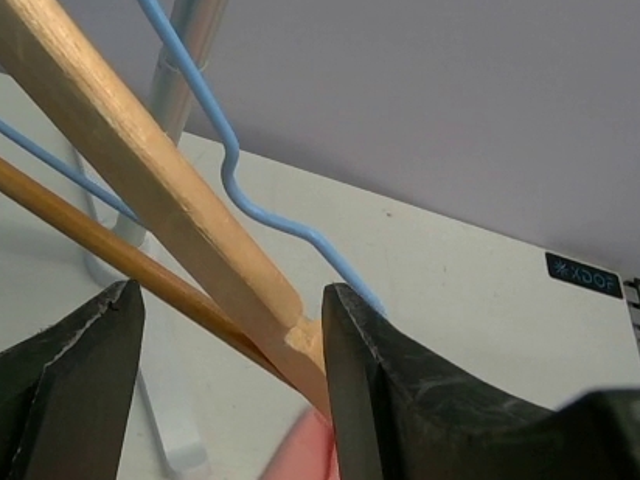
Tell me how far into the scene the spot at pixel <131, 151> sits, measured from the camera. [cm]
About 12.6 cm from the camera.
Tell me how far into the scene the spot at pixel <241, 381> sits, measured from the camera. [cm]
About 50.1 cm from the camera.
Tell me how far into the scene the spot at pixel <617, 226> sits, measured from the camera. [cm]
About 71.6 cm from the camera.
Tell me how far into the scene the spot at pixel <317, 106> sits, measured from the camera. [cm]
About 57.3 cm from the camera.
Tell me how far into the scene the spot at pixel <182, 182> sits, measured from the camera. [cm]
About 13.4 cm from the camera.
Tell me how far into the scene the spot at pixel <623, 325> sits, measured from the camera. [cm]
About 74.4 cm from the camera.
